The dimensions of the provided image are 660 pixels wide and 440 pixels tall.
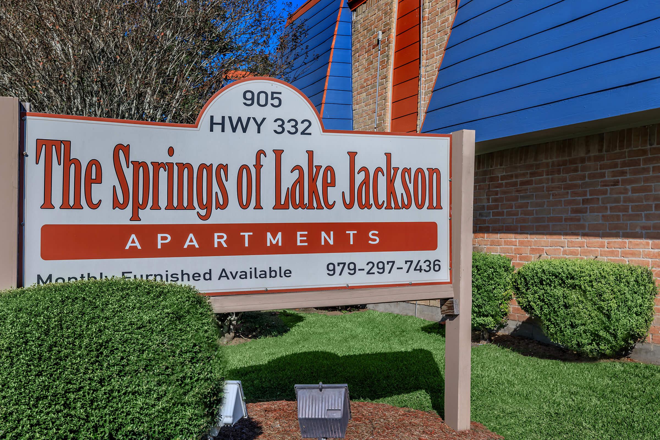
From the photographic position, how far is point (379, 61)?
10828mm

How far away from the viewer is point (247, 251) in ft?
11.7

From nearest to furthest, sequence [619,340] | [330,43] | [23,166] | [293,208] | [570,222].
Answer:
[23,166]
[293,208]
[619,340]
[570,222]
[330,43]

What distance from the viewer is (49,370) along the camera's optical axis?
2.33 m

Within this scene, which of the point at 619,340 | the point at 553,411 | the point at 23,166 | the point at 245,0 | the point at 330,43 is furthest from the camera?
the point at 330,43

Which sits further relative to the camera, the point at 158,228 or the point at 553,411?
the point at 553,411

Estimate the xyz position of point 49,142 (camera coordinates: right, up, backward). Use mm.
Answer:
(-1773, 487, -3160)

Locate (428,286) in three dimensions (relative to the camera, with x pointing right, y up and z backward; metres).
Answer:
(0.80, -0.54, -4.06)

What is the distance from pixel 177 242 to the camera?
3406mm

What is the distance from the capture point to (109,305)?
258 centimetres

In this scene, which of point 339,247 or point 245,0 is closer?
point 339,247

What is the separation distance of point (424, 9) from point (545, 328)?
641 cm

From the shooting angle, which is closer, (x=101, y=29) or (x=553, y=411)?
(x=553, y=411)

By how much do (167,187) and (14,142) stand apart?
926 millimetres

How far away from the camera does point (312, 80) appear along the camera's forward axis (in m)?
12.5

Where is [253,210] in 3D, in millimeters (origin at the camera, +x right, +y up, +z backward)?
(-548, 66, -3604)

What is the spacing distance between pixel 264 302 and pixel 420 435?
169cm

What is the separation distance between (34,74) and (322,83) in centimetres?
651

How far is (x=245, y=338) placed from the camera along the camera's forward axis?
9.27 meters

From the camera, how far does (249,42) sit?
352 inches

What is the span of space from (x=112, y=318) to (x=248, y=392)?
3.29 metres

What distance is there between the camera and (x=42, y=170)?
3133 millimetres

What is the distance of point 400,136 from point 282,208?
1.14 m
